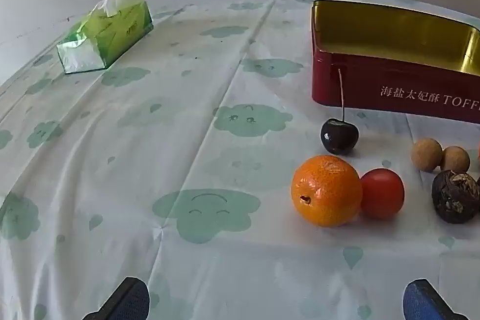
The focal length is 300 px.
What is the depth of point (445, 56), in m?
0.335
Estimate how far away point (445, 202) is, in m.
0.173
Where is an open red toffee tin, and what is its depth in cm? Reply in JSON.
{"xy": [421, 95], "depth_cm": 23.4}
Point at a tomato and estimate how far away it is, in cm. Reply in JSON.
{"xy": [382, 194], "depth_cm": 17.1}
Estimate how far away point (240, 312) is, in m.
0.150
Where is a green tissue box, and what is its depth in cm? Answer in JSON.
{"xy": [105, 29], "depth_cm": 32.3}
